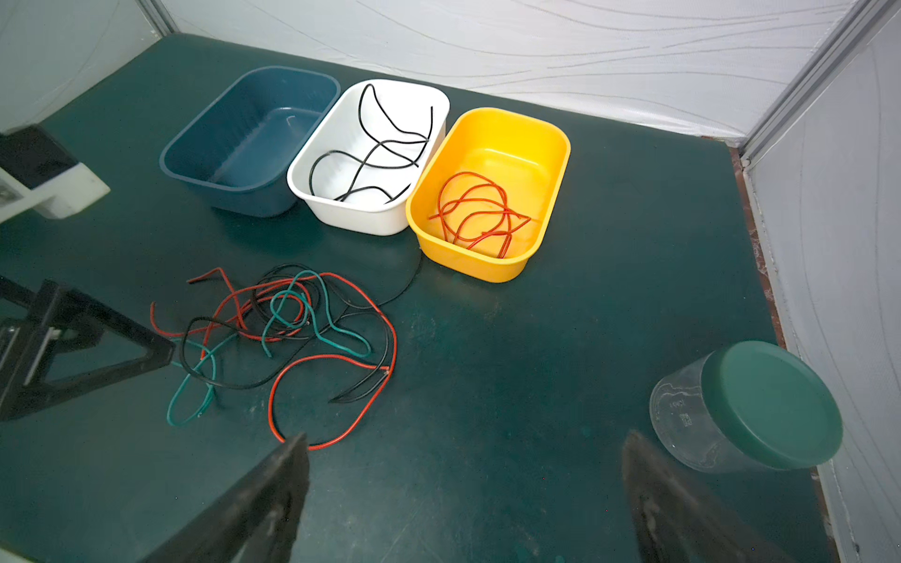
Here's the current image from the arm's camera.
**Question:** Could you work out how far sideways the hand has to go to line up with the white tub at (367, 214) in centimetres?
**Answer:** 11.1 centimeters to the left

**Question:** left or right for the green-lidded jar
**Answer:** Right

